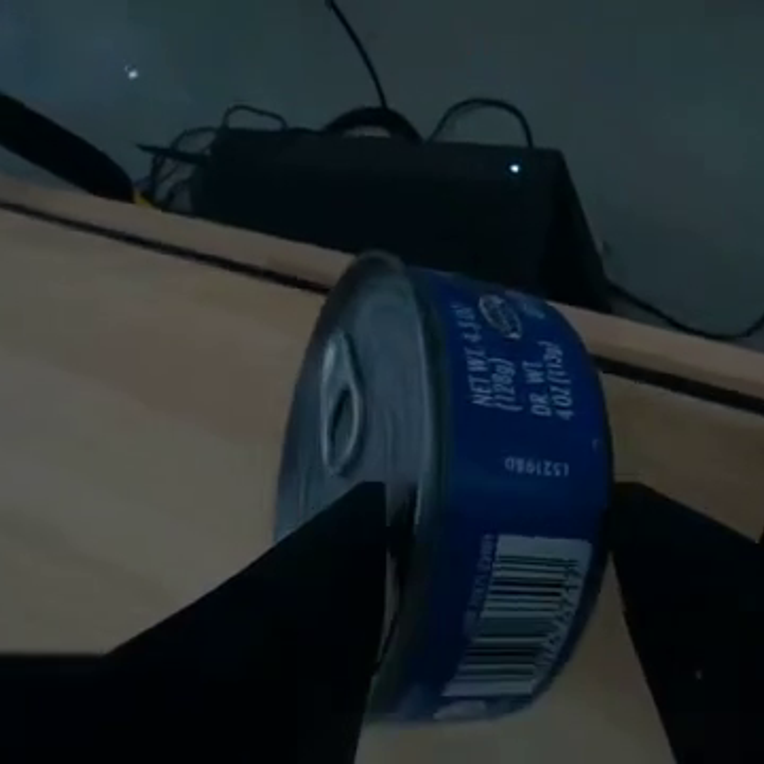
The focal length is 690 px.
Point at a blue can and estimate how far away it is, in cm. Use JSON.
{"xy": [465, 499], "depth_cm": 9.4}
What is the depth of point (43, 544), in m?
0.23
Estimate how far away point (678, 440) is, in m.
0.17
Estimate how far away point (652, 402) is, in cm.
17.3
